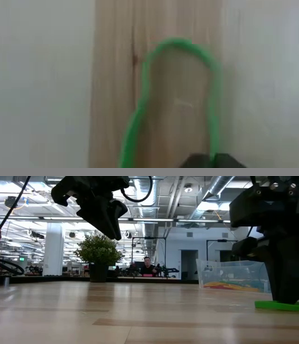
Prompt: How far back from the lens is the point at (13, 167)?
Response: I'd estimate 0.114 meters.

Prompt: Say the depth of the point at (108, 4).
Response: 0.112 meters or so.

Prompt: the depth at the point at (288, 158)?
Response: That's 0.104 meters.

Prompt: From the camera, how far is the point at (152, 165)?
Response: Depth: 0.109 meters.

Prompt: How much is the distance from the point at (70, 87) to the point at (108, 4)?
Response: That's roughly 0.027 meters.

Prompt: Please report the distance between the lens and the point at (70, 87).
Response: I'd estimate 0.113 meters.

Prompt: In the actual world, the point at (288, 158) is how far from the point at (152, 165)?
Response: Roughly 0.040 meters.

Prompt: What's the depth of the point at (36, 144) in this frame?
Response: I'd say 0.113 meters.

